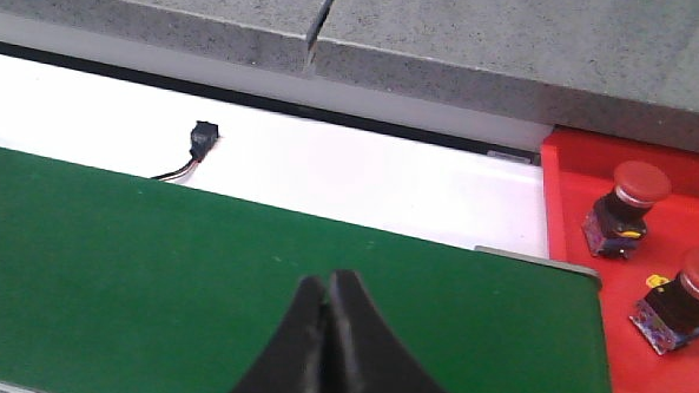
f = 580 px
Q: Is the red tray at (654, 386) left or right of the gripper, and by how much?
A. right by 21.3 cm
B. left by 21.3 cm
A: A
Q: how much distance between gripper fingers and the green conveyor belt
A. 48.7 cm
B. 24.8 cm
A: B
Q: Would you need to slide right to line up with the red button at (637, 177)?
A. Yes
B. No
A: A
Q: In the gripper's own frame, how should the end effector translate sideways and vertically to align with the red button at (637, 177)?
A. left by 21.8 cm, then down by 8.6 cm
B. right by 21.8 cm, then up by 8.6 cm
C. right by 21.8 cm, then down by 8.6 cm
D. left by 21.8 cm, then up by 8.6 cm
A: C
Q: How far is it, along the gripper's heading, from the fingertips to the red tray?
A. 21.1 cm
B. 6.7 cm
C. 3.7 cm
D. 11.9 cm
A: A
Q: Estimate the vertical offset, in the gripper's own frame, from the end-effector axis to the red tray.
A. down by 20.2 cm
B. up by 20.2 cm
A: A
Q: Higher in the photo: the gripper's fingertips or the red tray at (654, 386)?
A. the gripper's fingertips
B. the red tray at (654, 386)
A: A
